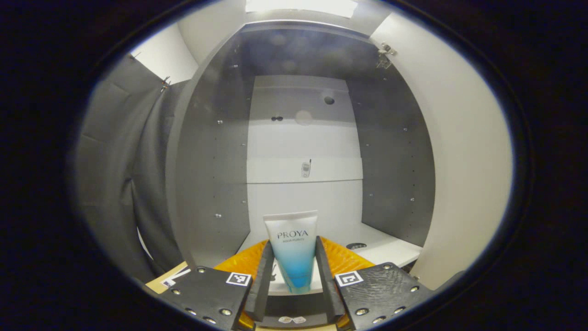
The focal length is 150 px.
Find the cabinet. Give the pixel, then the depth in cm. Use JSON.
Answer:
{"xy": [216, 161], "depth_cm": 21.6}

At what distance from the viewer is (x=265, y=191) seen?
41.0 centimetres

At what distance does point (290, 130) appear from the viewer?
0.446 meters

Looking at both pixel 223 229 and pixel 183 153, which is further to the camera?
pixel 223 229

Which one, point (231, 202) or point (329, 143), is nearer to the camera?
point (231, 202)

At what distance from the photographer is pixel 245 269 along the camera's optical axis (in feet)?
0.249

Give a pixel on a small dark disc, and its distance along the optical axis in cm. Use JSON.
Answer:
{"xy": [356, 245], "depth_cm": 25.7}

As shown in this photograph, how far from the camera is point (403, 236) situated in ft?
0.699

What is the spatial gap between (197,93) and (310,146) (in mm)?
354

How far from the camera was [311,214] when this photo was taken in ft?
0.414

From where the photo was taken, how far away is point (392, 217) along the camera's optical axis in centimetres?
27.0

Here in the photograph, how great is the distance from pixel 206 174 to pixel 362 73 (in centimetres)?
52.9

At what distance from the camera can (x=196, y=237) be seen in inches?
5.08

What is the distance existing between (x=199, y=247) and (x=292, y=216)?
0.132 meters

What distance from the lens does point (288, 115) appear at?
1.496ft

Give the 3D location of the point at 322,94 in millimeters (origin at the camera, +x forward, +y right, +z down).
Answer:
(481, 109, -306)

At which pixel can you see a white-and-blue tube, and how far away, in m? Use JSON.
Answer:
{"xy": [292, 250], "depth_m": 0.118}

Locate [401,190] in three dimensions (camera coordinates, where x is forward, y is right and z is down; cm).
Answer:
(24.9, 23.4, 5.9)

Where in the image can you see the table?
(157,286)

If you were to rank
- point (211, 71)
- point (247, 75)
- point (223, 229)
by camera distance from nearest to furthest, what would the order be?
1. point (211, 71)
2. point (223, 229)
3. point (247, 75)

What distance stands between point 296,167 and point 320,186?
0.095m
